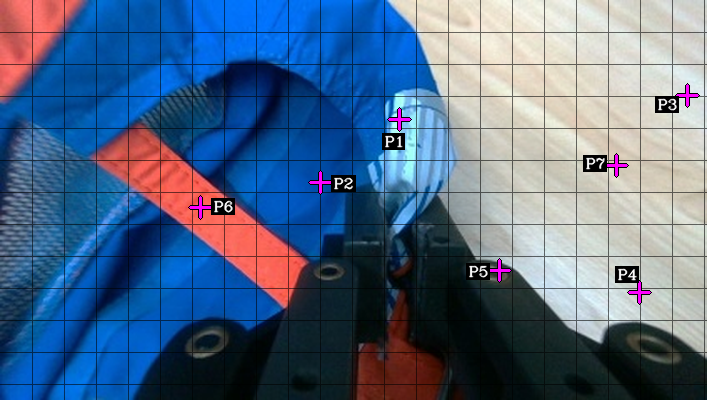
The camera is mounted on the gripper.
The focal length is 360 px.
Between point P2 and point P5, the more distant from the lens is point P2.
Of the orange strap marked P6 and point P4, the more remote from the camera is point P4.
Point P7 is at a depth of 5.1 inches.
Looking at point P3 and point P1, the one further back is point P3.
